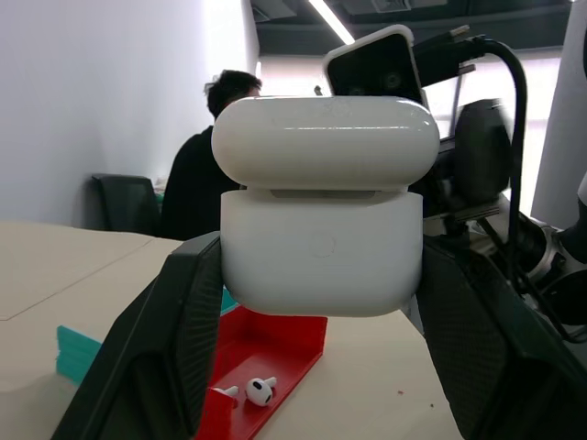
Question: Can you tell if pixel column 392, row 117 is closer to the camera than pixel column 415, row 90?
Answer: Yes

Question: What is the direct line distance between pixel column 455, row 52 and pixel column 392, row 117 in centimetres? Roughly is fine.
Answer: 11

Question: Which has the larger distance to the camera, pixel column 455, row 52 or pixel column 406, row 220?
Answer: pixel column 455, row 52

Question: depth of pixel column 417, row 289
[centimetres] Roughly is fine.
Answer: 9

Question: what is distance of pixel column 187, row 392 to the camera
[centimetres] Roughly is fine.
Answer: 7

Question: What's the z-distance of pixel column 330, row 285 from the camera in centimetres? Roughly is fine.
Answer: 8

